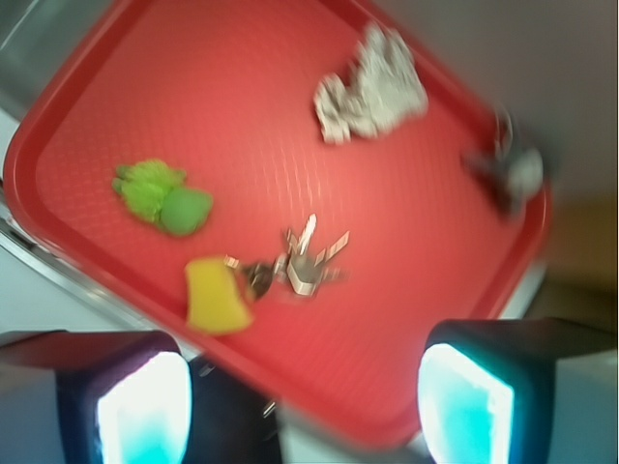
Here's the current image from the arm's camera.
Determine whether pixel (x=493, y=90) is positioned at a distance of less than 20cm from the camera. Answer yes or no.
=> No
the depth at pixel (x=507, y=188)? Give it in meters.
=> About 0.267m
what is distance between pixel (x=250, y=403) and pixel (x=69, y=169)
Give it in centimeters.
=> About 23.5cm
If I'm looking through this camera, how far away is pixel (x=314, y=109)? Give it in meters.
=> About 0.268m
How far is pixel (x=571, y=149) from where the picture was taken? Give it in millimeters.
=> About 258mm
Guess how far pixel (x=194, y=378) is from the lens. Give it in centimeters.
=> About 24.5cm
